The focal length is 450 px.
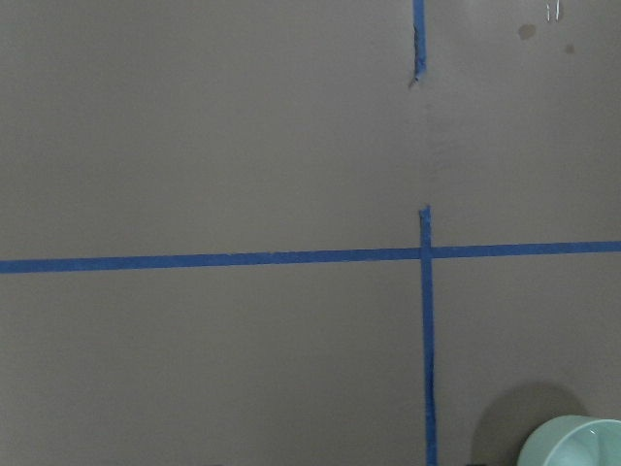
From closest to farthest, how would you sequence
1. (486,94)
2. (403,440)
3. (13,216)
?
1. (13,216)
2. (403,440)
3. (486,94)

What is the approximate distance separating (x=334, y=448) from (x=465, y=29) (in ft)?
1.241

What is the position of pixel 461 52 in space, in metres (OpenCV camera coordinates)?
(0.134, -0.163, 0.401)

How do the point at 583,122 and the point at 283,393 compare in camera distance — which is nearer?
the point at 283,393

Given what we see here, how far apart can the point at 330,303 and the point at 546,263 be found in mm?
199

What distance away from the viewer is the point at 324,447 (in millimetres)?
366

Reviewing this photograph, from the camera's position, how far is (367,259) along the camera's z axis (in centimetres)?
38.0

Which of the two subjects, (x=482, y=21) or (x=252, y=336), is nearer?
(x=252, y=336)

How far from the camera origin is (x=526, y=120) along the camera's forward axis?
40.7 cm

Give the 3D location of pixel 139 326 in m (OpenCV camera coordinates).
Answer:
(-0.133, 0.071, 0.351)

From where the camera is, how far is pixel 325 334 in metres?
0.371

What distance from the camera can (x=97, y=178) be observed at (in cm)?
35.2

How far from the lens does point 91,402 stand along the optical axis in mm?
343

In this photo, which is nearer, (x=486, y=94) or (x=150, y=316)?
(x=150, y=316)

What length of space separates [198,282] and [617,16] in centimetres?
45.9

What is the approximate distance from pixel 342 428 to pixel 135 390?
0.167m

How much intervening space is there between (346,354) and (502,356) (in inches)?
5.44

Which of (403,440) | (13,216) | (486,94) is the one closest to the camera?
(13,216)

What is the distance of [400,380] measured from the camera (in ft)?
1.242

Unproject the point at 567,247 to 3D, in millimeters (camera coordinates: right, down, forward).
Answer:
(231, 10, 406)

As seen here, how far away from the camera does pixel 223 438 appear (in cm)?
35.5

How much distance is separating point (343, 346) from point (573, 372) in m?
0.212

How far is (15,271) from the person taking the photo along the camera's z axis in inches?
13.40
